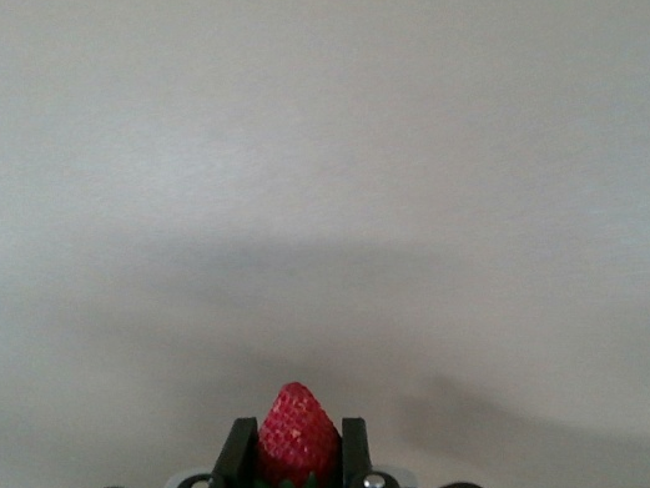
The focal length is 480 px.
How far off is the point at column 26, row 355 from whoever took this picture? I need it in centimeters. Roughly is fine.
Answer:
31cm from the camera.
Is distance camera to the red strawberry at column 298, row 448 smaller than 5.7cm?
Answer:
No.
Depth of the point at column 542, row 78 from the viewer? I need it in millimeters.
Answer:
Depth: 211mm.
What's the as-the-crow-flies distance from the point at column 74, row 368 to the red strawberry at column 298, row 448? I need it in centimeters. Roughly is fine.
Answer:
They're about 22cm apart.
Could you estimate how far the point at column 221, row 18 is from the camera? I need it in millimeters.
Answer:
About 264mm from the camera.
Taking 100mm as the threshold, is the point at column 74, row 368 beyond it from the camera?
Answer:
Yes.
